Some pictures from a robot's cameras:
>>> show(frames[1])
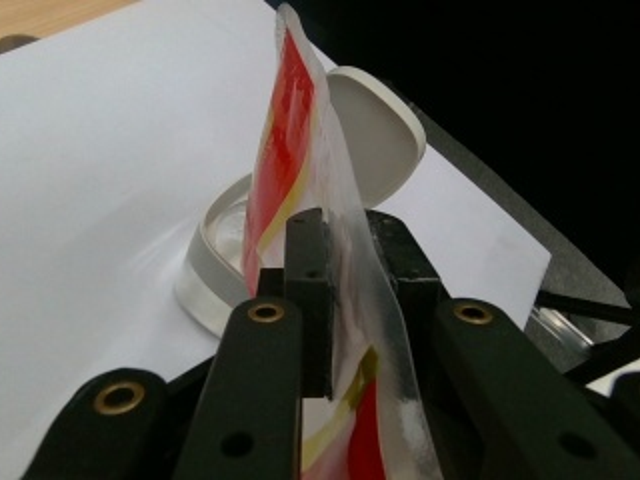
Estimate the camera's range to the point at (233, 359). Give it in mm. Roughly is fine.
63 millimeters
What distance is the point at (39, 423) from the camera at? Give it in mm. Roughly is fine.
245 millimeters
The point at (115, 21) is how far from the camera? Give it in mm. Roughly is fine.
398 millimeters
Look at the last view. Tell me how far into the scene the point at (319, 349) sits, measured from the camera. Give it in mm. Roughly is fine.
84 millimeters
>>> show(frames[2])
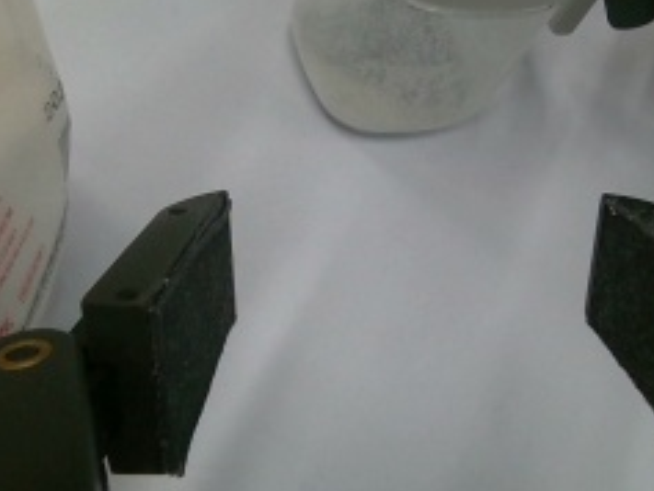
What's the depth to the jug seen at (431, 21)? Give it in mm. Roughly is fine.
197 millimeters
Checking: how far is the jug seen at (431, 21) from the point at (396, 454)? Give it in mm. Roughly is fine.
139 millimeters
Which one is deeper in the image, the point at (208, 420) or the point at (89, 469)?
the point at (208, 420)
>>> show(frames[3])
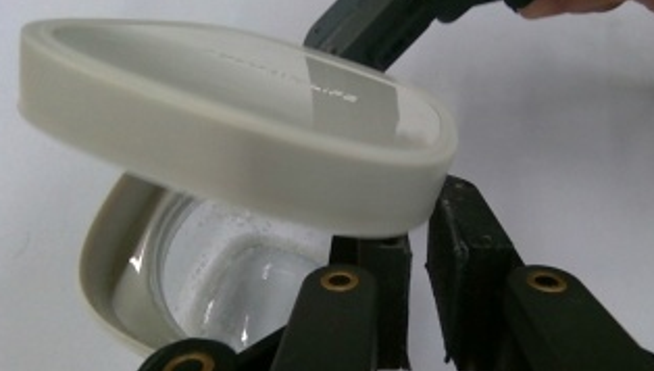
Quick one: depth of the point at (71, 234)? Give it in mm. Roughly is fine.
217 millimeters
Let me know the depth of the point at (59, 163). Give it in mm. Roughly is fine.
233 millimeters
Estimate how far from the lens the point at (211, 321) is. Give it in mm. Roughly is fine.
203 millimeters
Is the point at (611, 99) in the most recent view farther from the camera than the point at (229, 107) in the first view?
no
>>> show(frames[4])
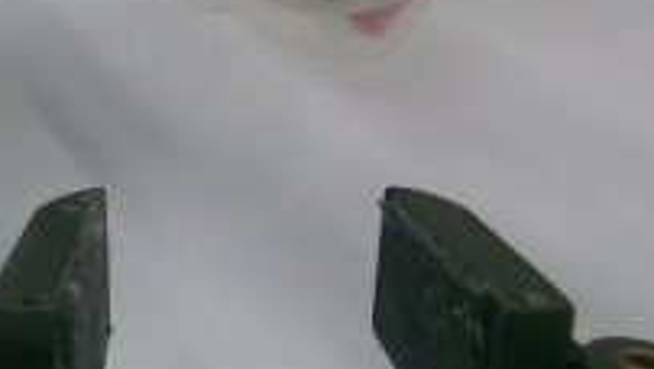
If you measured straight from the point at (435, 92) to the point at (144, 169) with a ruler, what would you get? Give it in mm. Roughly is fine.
108 millimeters
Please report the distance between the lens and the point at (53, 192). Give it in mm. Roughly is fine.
246 millimeters
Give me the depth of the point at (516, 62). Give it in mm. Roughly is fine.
268 millimeters
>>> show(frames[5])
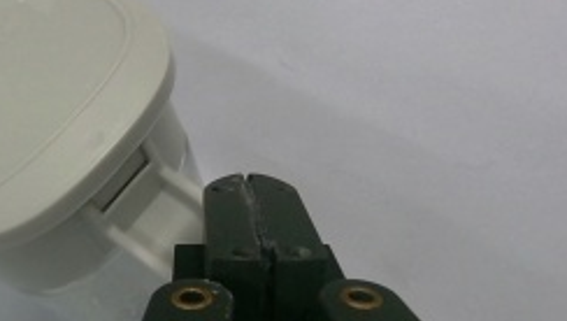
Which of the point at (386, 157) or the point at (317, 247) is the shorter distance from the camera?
the point at (317, 247)
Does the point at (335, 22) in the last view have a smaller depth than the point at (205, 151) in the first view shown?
yes
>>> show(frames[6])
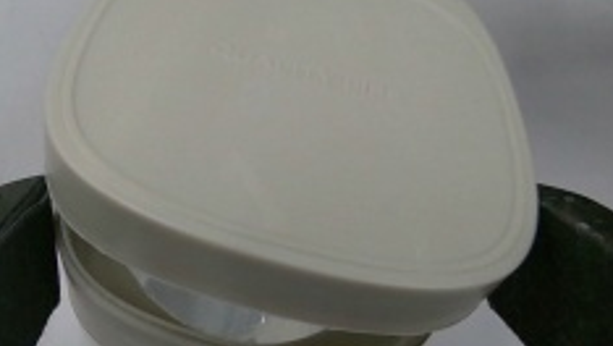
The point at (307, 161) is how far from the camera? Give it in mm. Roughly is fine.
75 millimeters
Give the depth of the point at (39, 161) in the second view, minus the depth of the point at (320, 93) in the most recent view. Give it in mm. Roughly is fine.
42 millimeters
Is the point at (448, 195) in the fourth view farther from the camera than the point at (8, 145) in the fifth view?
yes
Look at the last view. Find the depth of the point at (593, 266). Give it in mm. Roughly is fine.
84 millimeters
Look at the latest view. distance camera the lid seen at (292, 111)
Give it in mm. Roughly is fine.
79 millimeters
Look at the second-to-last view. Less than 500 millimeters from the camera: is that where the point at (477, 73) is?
yes
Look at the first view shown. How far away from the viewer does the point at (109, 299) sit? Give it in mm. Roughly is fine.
291 millimeters
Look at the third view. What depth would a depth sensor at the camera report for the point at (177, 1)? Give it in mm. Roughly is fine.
290 millimeters
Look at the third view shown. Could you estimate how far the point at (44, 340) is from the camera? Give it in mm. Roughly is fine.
194 millimeters
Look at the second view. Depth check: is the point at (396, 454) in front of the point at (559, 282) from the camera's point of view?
yes
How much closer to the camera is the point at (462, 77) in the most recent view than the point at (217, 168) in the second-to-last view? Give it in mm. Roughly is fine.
137 millimeters
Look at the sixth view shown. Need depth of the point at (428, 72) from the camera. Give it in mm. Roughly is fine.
90 millimeters
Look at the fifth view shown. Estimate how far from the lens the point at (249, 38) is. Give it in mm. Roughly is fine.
272 millimeters
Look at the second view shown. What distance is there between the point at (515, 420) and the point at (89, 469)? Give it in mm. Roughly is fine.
164 millimeters
